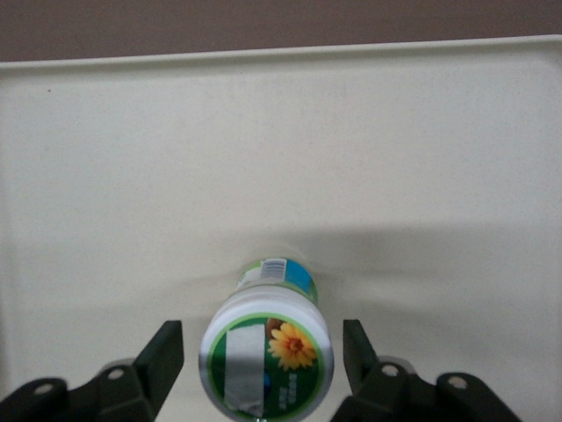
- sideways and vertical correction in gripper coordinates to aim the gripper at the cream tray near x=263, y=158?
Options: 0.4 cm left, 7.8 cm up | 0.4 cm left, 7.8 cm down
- 0.4 cm left, 7.8 cm up
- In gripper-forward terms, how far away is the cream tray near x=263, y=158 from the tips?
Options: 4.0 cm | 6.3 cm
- 6.3 cm
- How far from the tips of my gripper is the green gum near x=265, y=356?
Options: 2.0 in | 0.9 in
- 0.9 in
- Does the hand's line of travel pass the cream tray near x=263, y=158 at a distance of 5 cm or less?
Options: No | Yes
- No
